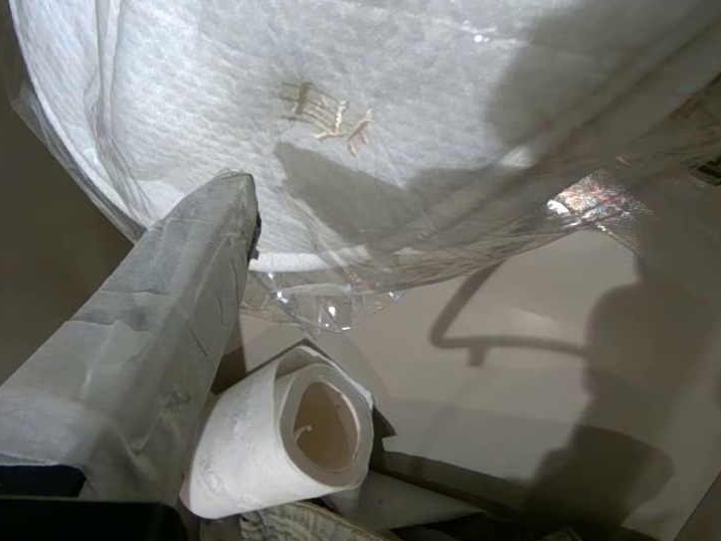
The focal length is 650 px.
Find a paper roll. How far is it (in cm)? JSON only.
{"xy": [289, 442], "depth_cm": 28.8}
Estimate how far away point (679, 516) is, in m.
0.304
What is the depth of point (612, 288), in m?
0.240
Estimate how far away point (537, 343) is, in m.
0.269
